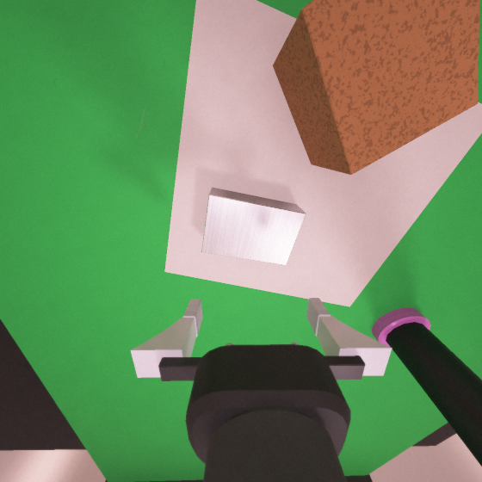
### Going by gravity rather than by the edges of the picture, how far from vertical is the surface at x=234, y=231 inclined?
90 deg

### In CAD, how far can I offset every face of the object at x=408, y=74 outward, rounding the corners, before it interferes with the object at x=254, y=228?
1.8 inches

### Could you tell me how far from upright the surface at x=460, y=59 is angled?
90 deg

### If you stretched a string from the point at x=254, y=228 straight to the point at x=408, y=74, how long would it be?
6.0 inches

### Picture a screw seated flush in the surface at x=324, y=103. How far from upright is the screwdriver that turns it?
90 deg

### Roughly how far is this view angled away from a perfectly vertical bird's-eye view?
28 deg

